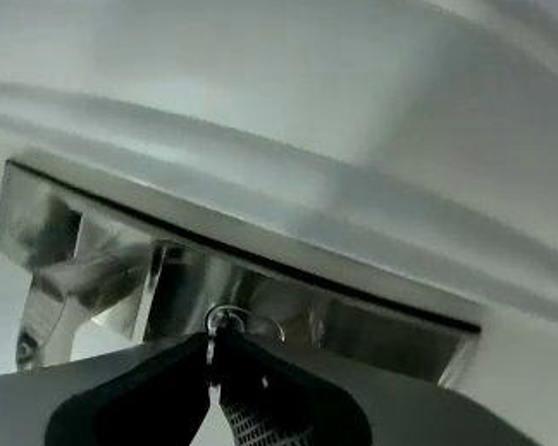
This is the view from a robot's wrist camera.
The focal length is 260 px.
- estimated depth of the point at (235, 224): 12.0 cm
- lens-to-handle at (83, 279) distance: 9.4 cm
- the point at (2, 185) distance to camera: 11.3 cm
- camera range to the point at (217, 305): 12.7 cm
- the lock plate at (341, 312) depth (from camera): 13.1 cm
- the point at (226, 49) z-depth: 8.0 cm
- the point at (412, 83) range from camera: 8.4 cm
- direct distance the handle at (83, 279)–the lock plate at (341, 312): 12.5 cm
